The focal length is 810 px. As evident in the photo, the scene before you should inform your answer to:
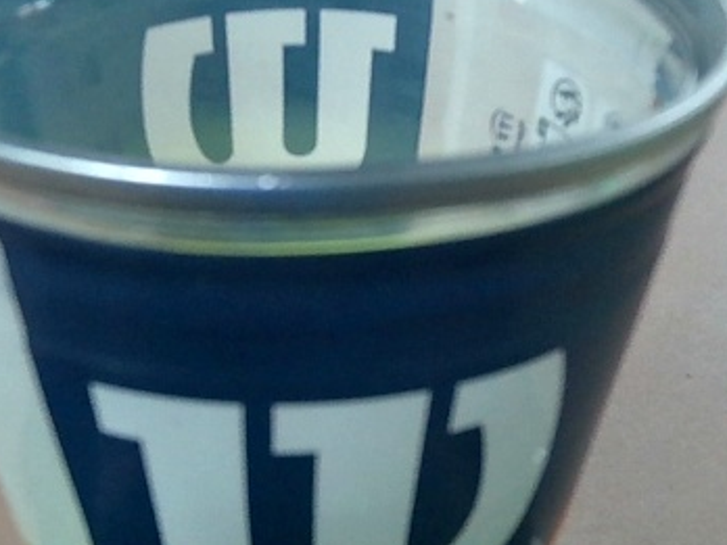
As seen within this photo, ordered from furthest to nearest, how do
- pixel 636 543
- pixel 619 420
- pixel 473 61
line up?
1. pixel 619 420
2. pixel 636 543
3. pixel 473 61

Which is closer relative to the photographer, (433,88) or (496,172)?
(496,172)

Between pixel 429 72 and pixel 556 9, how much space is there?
24mm

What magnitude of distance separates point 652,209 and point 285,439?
0.124 feet

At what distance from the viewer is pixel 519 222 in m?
0.06

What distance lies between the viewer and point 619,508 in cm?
28.6

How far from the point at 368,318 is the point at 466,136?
0.07m

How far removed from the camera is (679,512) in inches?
11.31

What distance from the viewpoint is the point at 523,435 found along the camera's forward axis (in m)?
0.08

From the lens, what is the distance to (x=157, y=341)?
0.07 metres

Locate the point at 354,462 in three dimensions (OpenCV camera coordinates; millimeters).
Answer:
(-1, 17, 72)

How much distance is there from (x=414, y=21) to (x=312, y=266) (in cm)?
7.7

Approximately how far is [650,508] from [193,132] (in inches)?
9.02

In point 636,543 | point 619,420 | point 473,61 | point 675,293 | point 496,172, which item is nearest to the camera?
point 496,172

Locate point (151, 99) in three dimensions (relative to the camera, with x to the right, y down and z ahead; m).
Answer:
(-0.033, -0.027, 0.127)

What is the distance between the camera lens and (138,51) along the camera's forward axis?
12.2 cm

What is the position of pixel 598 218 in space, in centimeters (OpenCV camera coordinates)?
(1.9, -0.4, 6.7)

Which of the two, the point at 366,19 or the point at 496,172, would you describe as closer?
the point at 496,172

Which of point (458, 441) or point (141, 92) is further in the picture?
point (141, 92)

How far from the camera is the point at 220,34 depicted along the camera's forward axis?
0.13m

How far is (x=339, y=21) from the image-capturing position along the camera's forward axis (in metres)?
0.13

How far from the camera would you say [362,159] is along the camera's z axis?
138mm

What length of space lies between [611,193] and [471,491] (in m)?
0.03
